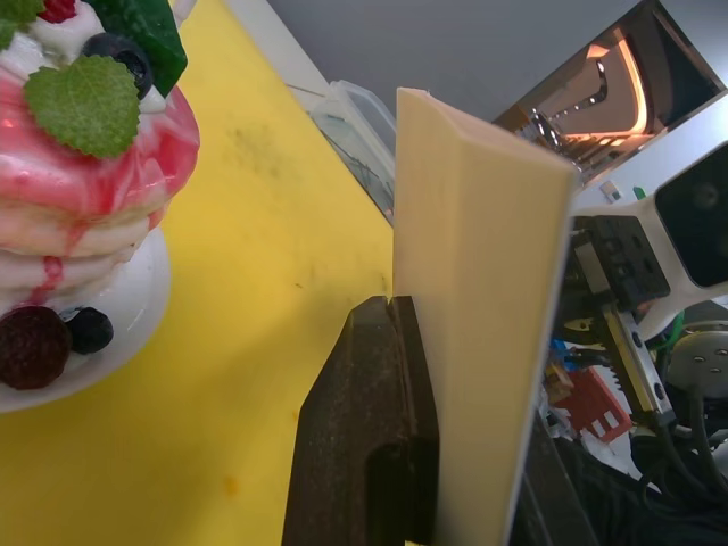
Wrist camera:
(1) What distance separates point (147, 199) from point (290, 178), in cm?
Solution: Around 19.2 centimeters
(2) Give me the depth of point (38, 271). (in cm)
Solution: Around 10.1 centimeters
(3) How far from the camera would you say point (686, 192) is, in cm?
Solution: Around 16.3 centimeters
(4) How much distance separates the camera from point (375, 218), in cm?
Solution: Around 37.4 centimeters
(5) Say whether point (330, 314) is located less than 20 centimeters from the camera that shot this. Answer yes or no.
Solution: No
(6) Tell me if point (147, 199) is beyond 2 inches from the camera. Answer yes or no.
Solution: Yes
